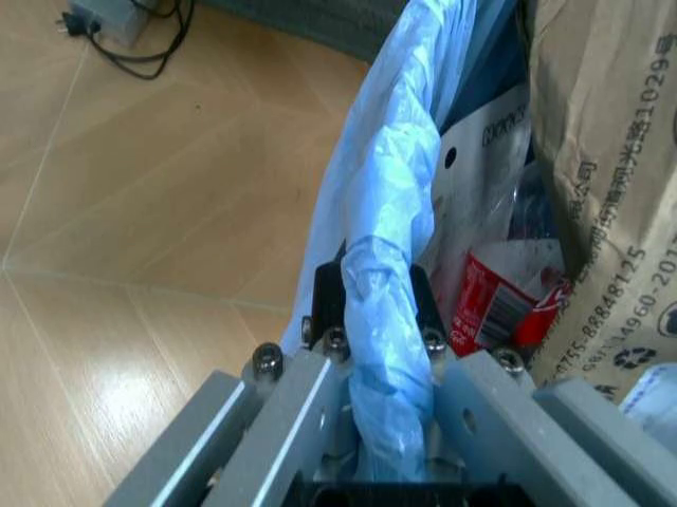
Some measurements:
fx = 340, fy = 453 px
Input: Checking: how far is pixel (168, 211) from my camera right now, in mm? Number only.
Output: 736
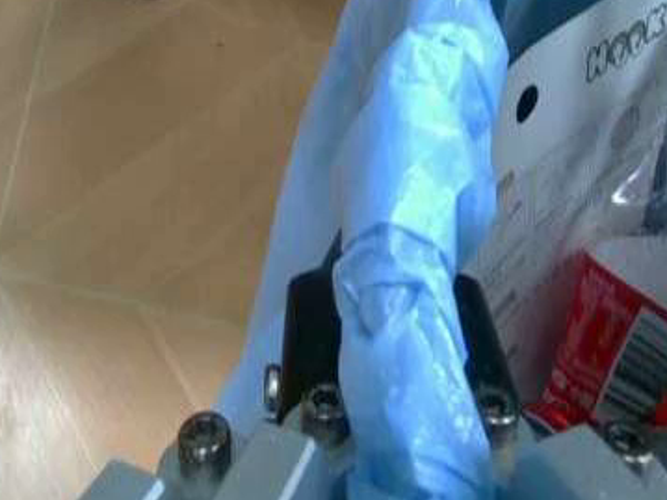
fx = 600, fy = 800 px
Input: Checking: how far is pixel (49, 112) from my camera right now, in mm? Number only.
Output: 909
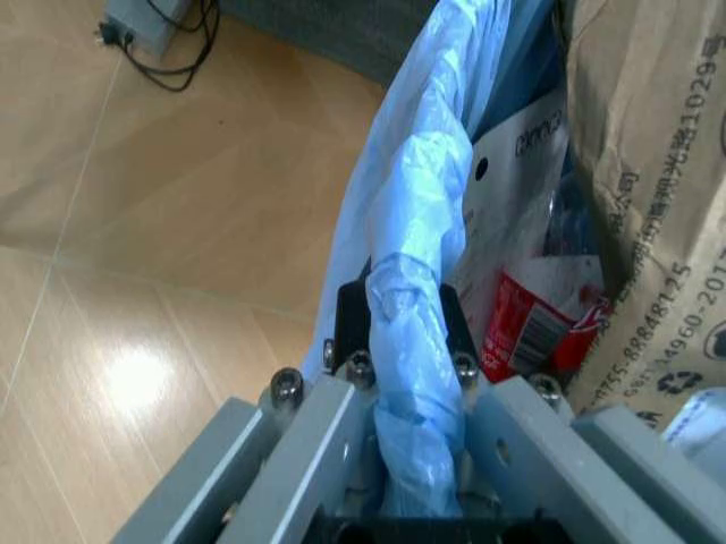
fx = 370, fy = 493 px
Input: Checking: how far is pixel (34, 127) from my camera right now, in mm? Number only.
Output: 850
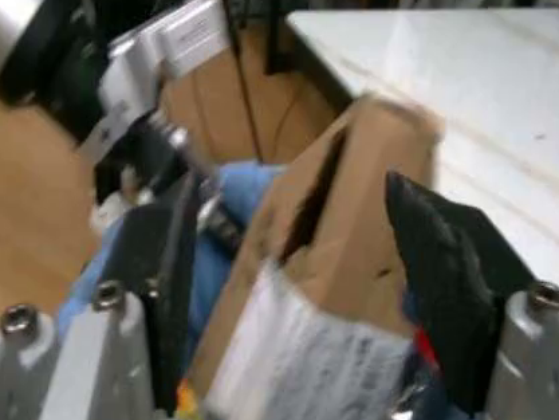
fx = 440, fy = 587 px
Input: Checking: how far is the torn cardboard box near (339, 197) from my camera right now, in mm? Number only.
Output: 202
